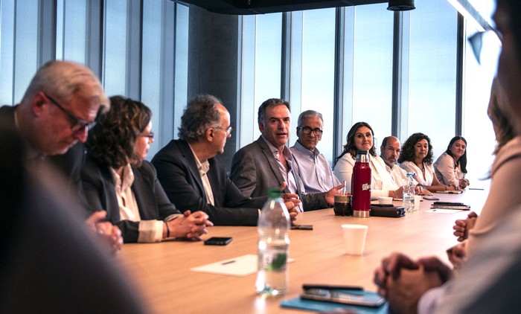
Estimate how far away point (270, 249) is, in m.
1.56
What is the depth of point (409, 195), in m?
4.27
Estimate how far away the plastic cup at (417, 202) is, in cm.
438.3
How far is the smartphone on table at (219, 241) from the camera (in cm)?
243.0
